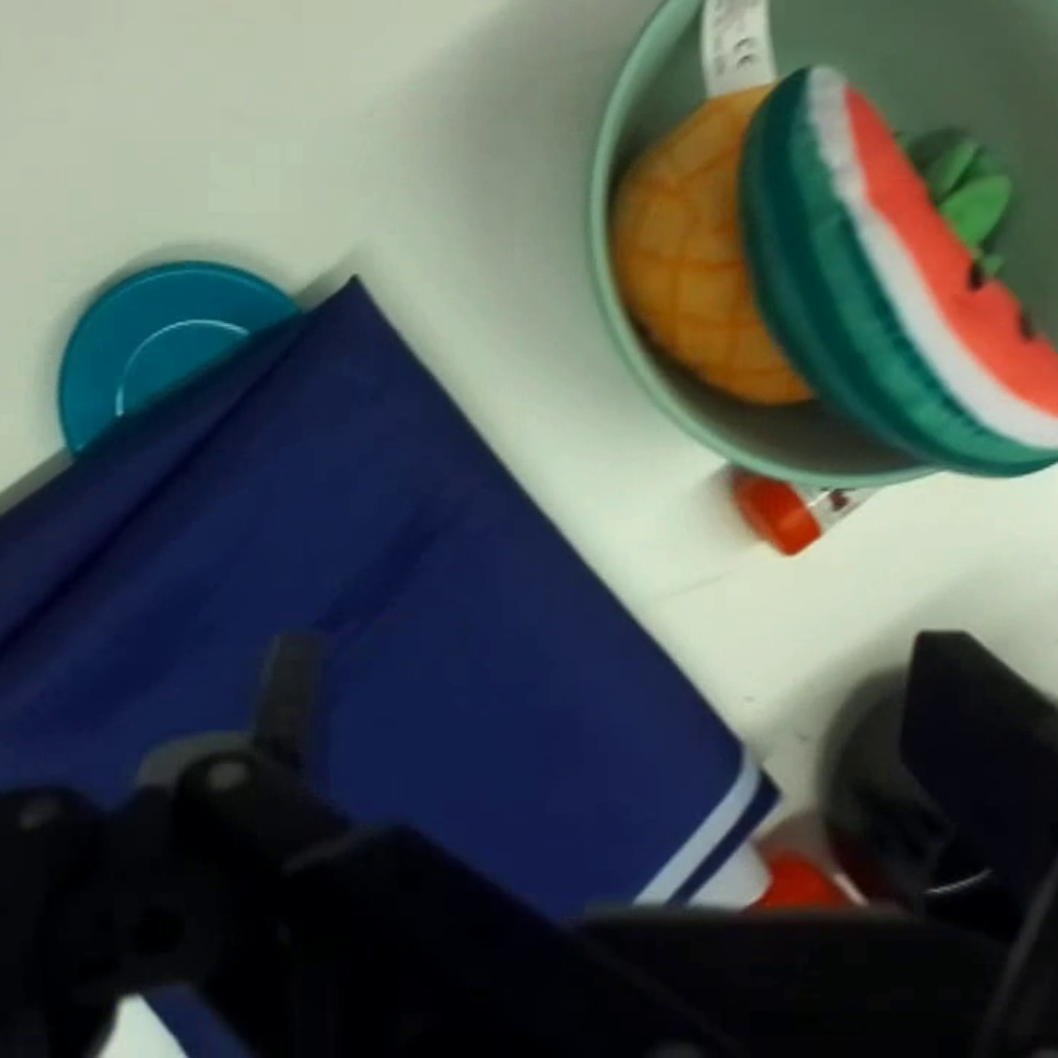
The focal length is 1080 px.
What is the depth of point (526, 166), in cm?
39.1
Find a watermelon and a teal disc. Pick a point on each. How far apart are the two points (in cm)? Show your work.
Watermelon: at (913, 294), depth: about 27.7 cm
Teal disc: at (160, 347), depth: about 38.3 cm
Gap in the image plane: about 21.7 cm
Depth gap = 38.3 - 27.7 = 10.6 cm
Total distance = sqrt(gap in the image plane^2 + depth gap^2) = sqrt(21.7^2 + 10.6^2) = 24.2 cm
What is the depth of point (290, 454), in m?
0.376
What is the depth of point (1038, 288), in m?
0.349
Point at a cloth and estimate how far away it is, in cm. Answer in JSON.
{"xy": [398, 587], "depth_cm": 39.4}
